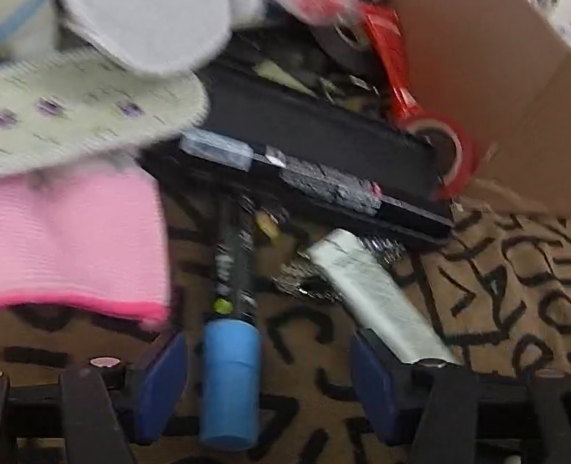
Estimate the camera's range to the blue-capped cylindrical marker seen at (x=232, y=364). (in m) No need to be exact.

0.17m

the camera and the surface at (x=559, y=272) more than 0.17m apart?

yes

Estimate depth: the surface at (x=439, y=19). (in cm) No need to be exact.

32cm

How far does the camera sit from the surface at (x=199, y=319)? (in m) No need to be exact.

0.19m

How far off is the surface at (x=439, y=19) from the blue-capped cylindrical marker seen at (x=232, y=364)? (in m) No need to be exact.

0.26m

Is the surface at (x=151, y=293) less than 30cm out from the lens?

yes

